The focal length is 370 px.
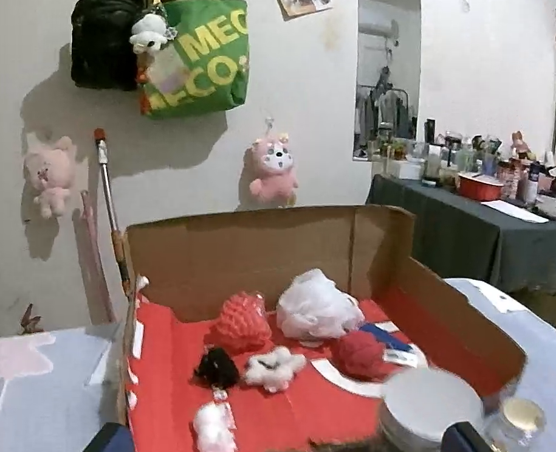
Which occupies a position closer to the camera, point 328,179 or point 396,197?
point 396,197

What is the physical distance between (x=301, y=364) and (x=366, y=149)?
122.2 cm

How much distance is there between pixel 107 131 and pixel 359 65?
0.93 m

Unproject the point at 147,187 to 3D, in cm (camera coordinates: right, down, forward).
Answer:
(-44.5, -15.0, 124.0)

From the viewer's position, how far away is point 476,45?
142.3 cm

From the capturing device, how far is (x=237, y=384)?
0.35 metres

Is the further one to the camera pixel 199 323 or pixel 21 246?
pixel 21 246

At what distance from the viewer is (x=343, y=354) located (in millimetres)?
369

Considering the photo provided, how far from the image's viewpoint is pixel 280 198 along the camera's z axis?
131.0cm

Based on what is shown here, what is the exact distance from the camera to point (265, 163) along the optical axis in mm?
1242

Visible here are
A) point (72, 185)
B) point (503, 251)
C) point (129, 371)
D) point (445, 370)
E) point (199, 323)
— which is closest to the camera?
point (129, 371)

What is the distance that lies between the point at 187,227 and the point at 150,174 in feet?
2.91

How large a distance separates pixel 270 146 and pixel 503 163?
87.6 centimetres

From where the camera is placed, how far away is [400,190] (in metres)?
1.29

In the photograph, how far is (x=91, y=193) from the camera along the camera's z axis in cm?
118.2

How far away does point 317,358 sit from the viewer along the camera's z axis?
38.5 cm

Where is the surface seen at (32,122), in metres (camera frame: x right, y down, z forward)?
(-0.822, -0.408, 1.050)

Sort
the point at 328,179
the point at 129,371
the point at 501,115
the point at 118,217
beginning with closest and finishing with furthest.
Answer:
the point at 129,371
the point at 118,217
the point at 328,179
the point at 501,115

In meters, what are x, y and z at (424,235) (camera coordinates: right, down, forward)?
(0.478, 0.016, 1.166)

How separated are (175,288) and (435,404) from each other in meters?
0.35

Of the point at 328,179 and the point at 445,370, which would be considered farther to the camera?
the point at 328,179

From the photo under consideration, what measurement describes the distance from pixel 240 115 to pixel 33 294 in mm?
1010

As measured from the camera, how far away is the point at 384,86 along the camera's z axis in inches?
54.25
